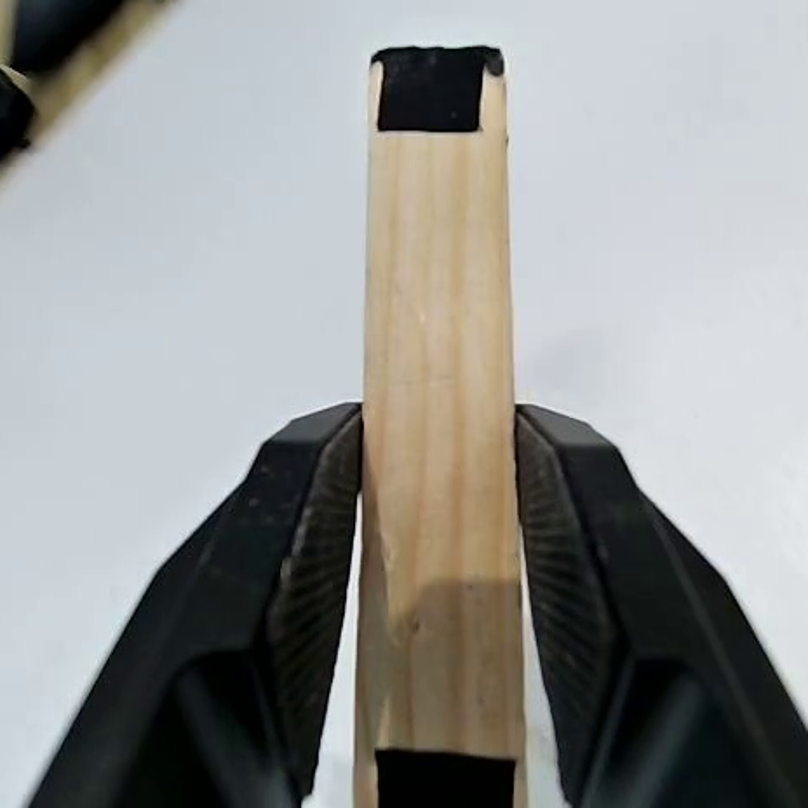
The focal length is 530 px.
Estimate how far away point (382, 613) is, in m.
0.09
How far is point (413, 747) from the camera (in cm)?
8.3
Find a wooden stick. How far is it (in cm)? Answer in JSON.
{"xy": [437, 686], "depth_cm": 8.4}
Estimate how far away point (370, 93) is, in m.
0.11
